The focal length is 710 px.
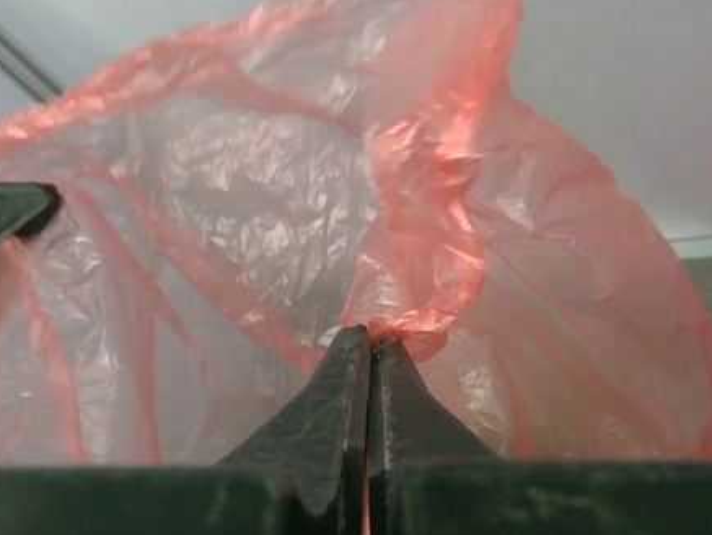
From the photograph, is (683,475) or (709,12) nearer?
(683,475)

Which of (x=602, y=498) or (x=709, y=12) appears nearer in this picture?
(x=602, y=498)

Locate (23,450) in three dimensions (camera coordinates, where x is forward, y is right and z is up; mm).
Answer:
(207, -96, -53)

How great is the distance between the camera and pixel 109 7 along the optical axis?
2.299 ft

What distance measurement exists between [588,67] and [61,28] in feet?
1.77

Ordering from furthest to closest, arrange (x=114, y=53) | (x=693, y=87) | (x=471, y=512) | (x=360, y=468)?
(x=114, y=53) > (x=693, y=87) > (x=360, y=468) > (x=471, y=512)

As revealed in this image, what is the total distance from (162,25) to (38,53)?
0.638 ft

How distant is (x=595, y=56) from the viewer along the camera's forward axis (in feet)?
1.82

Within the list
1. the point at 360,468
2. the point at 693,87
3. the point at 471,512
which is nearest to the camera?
the point at 471,512

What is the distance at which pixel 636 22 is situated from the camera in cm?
51.9

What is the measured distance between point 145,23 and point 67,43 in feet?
0.40

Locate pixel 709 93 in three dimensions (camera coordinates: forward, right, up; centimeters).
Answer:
(54.6, 28.2, 13.8)

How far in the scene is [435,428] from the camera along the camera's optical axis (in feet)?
0.30

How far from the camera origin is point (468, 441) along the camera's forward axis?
88mm

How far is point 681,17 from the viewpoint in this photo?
1.651 feet

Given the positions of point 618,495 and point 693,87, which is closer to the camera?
point 618,495

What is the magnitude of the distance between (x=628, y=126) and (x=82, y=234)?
0.49 meters

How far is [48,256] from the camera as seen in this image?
0.27m

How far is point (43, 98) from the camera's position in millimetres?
813

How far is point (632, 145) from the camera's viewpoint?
24.24 inches

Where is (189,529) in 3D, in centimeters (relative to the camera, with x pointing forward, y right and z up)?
(3.3, -0.8, -1.2)
